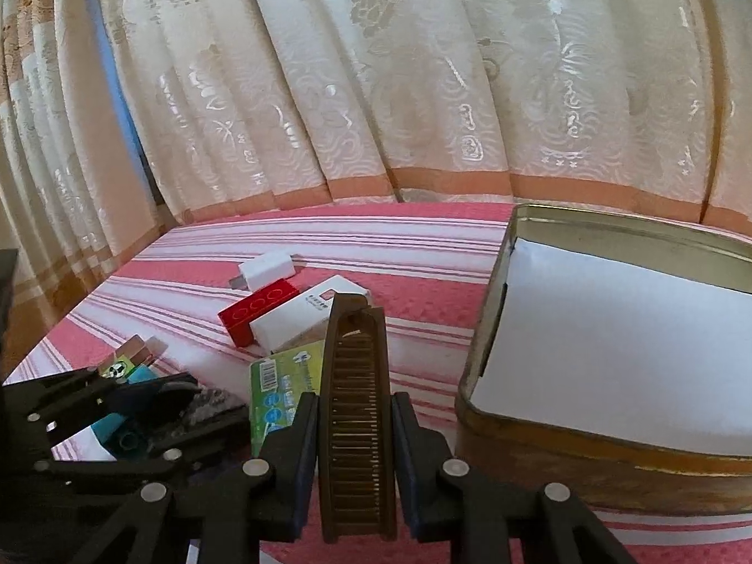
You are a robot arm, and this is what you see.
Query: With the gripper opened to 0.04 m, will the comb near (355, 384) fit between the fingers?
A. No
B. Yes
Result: B
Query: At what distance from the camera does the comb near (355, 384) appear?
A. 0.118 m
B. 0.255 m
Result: A
